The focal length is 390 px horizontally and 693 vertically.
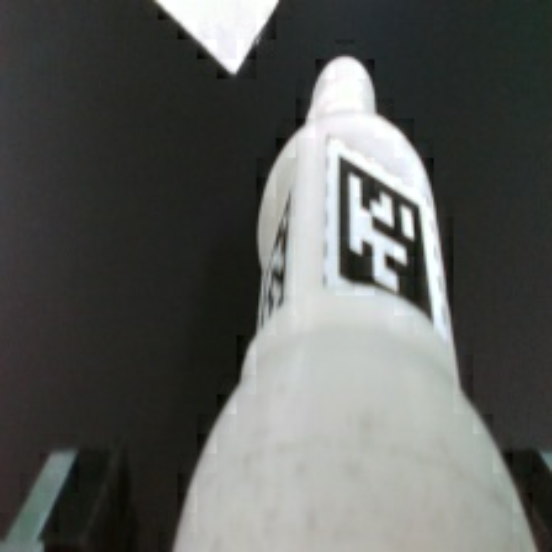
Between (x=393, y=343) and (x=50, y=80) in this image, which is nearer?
(x=393, y=343)

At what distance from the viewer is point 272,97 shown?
0.491 ft

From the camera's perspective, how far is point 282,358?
0.06m

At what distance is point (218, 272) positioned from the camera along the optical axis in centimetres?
12.2

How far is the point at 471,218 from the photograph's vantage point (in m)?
0.14

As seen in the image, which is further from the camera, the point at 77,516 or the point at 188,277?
the point at 188,277

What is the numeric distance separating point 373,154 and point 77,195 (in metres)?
0.10

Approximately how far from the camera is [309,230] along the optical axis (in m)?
0.07

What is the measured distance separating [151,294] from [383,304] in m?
0.08

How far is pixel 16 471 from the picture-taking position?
0.10 metres

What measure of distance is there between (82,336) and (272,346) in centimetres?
7.2

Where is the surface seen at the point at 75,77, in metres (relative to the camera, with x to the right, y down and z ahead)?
(-0.074, -0.039, 0.141)

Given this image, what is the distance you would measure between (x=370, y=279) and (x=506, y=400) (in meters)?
0.08

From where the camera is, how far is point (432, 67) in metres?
0.17

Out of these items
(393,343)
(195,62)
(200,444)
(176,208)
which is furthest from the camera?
(195,62)

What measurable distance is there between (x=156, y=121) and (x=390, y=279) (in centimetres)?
10.2

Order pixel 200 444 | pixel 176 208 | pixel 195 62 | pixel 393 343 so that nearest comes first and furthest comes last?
pixel 393 343, pixel 200 444, pixel 176 208, pixel 195 62

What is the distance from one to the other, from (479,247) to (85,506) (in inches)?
5.07

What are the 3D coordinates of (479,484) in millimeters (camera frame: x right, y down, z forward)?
(26, 15, 50)

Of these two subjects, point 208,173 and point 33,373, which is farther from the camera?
point 208,173

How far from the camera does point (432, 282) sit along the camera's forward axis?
0.07 m

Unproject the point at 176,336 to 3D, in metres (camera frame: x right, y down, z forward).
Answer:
(-0.030, 0.011, 0.114)

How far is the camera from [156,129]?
0.14m
